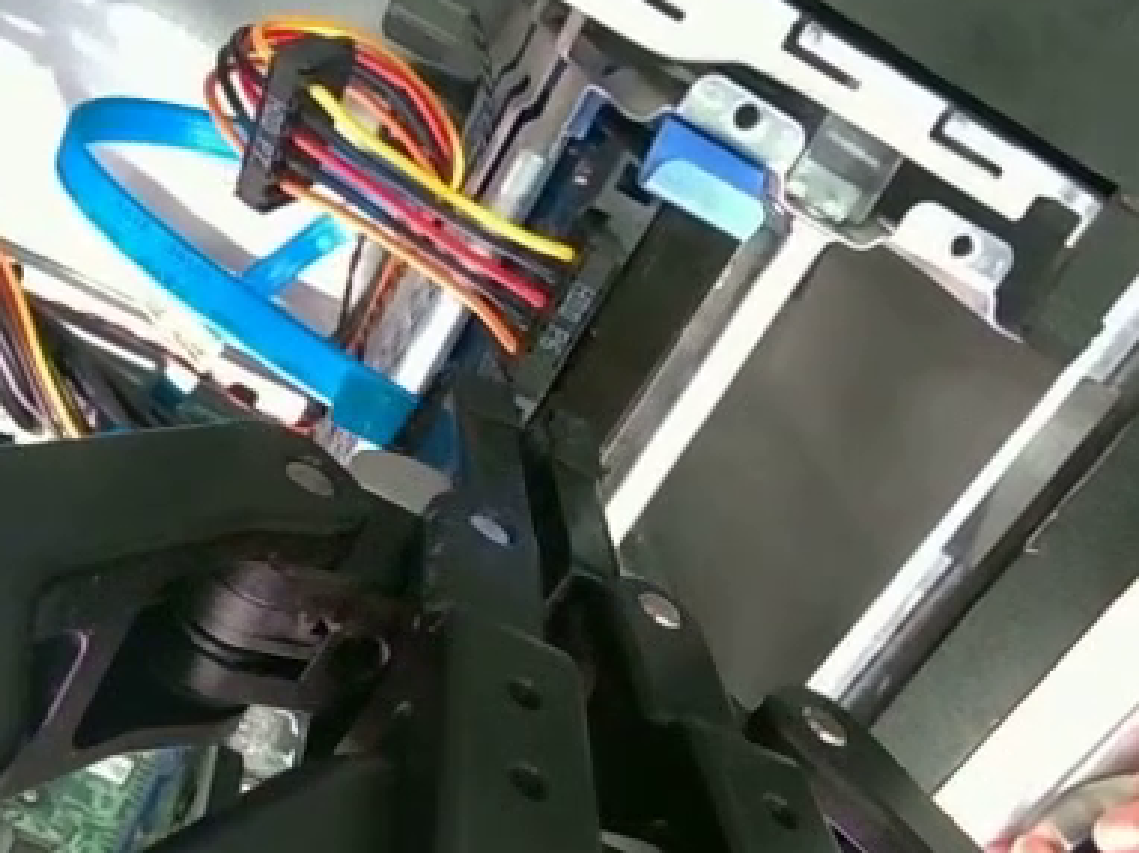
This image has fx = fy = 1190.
Question: How long is the blue bracket at 699,168 physically in centimetres?
Answer: 1.8 cm.

Question: I'm about to grab the blue bracket at 699,168. How wide is it in centimetres?
Answer: 1.0 cm.

Question: Range to the blue bracket at 699,168?
Options: 10.3 cm | 6.9 cm | 15.3 cm
Answer: 15.3 cm

